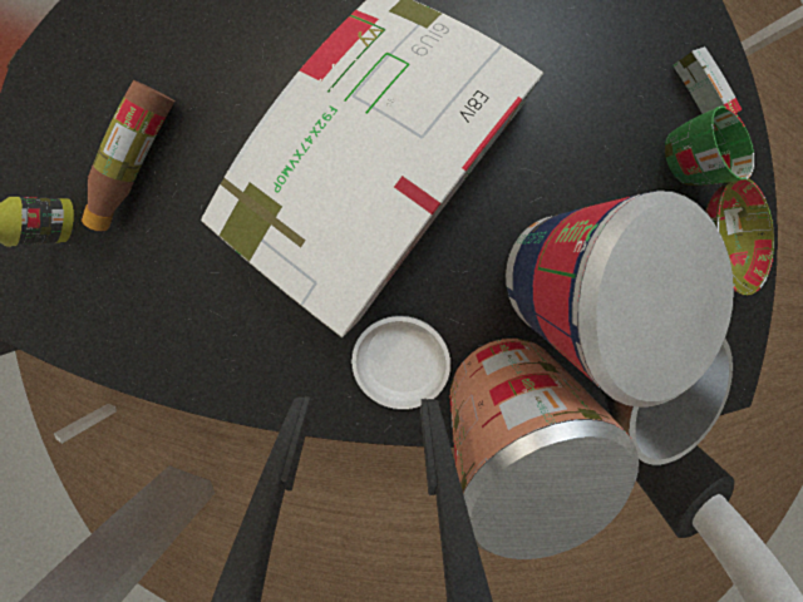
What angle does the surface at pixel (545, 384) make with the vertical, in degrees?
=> about 0°
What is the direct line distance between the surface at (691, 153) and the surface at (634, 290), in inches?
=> about 6.2 inches
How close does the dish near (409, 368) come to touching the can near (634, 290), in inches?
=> about 1.8 inches
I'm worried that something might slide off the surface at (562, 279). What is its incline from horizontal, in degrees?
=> about 90°
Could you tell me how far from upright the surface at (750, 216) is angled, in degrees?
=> about 32°
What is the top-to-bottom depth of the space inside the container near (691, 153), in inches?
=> about 2.0 inches
